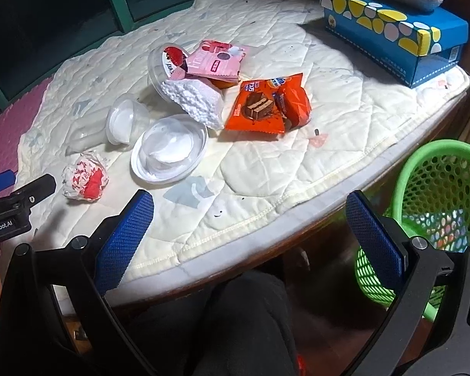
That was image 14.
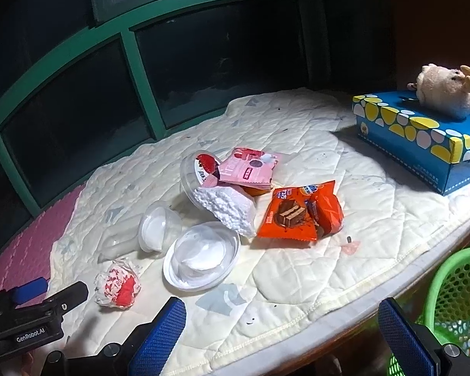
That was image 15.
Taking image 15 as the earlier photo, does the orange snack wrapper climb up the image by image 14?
yes

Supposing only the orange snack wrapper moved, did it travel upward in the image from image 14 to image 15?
no

